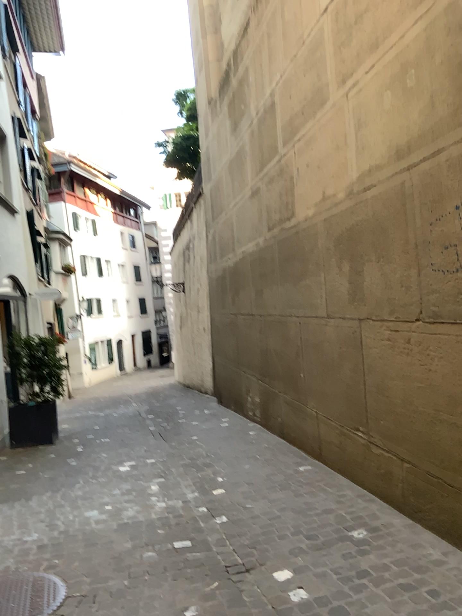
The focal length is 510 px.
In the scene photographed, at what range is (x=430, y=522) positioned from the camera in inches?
119

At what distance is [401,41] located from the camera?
2.94 m

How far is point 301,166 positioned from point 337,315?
4.96 feet

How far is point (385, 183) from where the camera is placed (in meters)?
3.27

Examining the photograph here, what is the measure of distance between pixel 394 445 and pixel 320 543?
0.82 m

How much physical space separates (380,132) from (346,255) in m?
0.99

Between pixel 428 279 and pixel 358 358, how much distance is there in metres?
1.13

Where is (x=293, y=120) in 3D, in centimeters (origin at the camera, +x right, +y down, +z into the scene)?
(61, -173, 488)

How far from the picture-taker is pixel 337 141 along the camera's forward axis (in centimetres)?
394

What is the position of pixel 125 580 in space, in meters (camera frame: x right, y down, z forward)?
(-0.59, 1.57, 2.87)

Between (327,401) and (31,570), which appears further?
(327,401)

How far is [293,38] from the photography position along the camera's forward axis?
4.72m

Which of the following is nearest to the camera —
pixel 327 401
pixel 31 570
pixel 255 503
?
pixel 31 570

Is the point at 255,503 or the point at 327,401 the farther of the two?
the point at 327,401

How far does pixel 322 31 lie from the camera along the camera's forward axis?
4043 millimetres

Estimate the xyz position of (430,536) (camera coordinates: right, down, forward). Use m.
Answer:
(1.15, 1.35, 2.94)

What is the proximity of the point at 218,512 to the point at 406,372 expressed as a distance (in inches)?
68.1

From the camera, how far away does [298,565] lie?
2824 millimetres

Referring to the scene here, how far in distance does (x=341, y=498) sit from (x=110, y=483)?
84.7 inches

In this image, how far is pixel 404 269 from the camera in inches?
123

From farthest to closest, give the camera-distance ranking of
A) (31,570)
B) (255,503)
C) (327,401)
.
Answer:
(327,401) → (255,503) → (31,570)

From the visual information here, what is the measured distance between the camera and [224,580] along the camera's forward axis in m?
2.77
